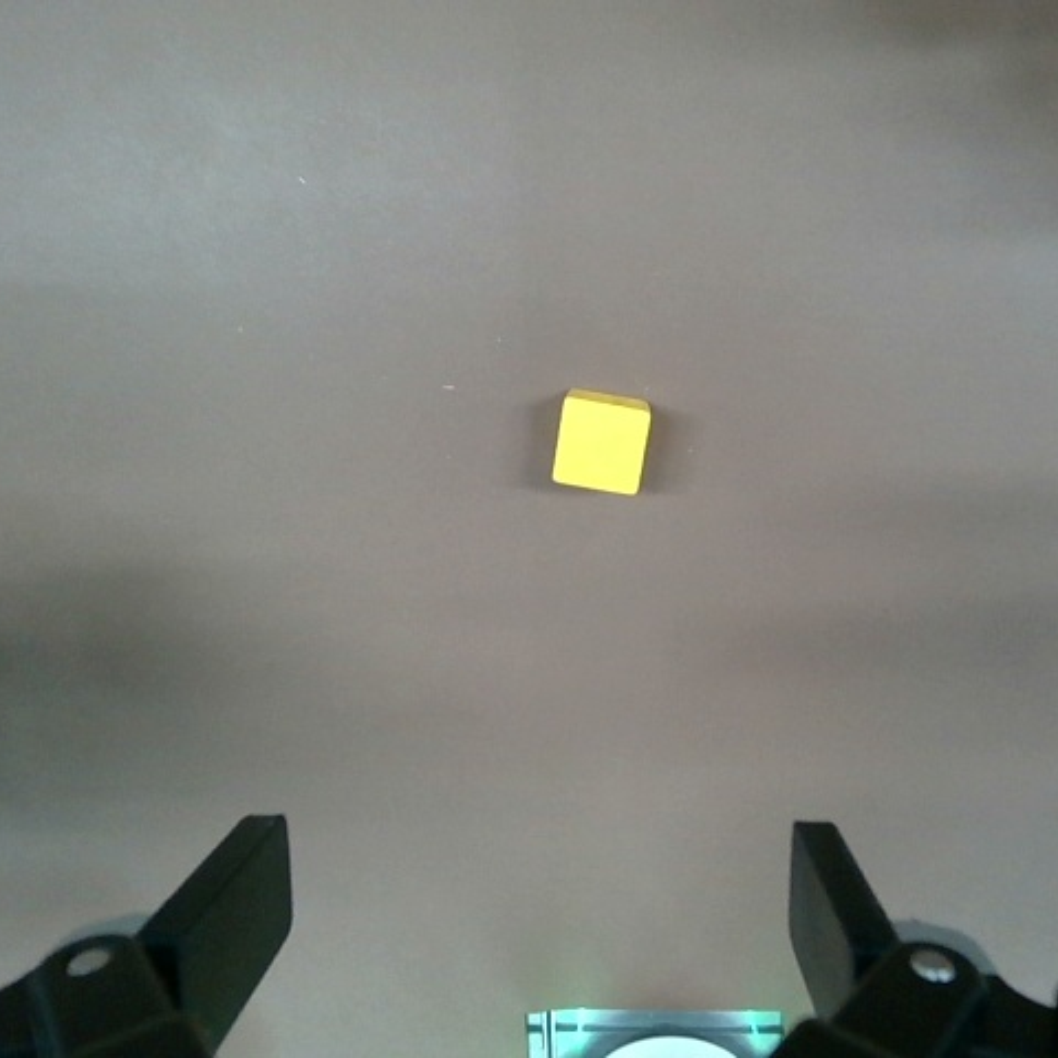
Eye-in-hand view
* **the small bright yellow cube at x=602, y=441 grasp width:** 5 cm
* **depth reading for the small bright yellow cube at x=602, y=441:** 48 cm
